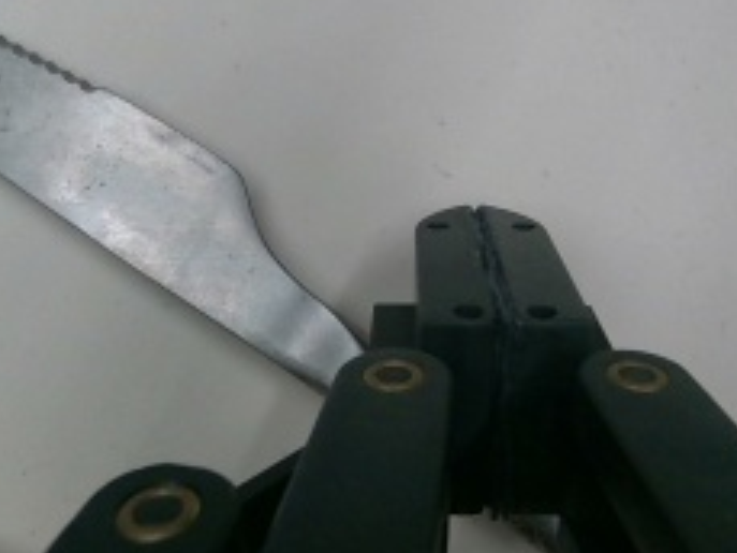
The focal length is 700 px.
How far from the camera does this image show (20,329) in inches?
4.42

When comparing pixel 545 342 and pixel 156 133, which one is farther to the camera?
pixel 156 133

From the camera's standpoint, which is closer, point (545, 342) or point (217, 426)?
point (545, 342)

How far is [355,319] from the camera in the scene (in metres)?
0.112

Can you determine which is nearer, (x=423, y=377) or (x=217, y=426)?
(x=423, y=377)

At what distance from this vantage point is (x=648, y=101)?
0.386 ft

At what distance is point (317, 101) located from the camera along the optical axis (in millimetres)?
118

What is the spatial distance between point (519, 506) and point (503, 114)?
0.218 ft

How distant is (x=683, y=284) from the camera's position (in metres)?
0.113

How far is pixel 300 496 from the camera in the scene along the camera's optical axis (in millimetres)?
57

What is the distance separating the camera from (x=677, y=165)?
0.380ft

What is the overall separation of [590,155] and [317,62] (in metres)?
0.049

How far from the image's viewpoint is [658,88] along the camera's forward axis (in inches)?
4.64

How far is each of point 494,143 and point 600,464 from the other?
0.065m

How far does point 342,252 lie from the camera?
4.49 inches

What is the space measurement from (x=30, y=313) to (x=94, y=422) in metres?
0.020

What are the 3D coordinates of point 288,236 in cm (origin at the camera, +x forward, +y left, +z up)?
(11.4, 1.3, 0.6)

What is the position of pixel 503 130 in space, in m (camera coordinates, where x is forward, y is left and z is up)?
(0.117, -0.023, 0.025)

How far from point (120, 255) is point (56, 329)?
1.5 centimetres

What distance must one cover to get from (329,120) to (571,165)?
0.041 metres

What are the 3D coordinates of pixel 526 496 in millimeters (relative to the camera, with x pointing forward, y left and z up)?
(78, -18, -25)
